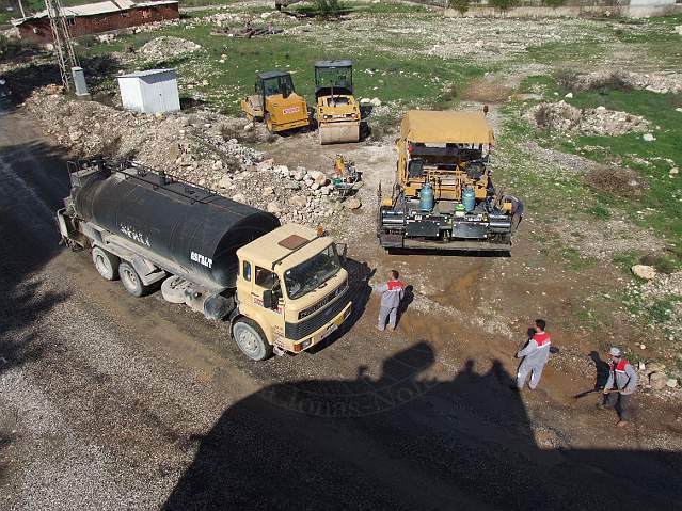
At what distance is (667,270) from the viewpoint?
12361mm

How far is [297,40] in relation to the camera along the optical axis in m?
41.5

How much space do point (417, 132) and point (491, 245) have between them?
3.76 m

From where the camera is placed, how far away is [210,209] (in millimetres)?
10575

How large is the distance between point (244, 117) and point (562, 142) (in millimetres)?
14461

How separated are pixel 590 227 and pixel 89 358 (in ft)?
44.1

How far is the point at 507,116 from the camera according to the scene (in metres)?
23.5

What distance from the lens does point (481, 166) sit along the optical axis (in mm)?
14286

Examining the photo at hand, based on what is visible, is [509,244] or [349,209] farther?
[349,209]

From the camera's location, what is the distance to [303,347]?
9468mm

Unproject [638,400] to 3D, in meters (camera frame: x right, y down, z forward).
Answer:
(5.52, 2.69, 9.33)

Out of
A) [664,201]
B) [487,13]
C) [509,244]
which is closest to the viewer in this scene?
[509,244]

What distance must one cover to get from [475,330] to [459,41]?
109ft

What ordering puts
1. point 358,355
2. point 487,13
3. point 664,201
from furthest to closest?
point 487,13
point 664,201
point 358,355

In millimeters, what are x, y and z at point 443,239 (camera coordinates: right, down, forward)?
(2667, -417, 13113)

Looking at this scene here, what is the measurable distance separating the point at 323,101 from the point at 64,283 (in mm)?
12548

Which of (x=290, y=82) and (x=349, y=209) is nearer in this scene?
(x=349, y=209)

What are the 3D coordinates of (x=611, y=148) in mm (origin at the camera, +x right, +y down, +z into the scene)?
(10468, -4138, 19528)

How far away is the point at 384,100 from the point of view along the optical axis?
25.9 metres

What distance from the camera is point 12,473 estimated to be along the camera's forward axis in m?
8.17

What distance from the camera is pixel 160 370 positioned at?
10.1m

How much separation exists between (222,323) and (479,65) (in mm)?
27327

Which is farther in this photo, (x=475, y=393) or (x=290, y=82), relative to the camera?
(x=290, y=82)
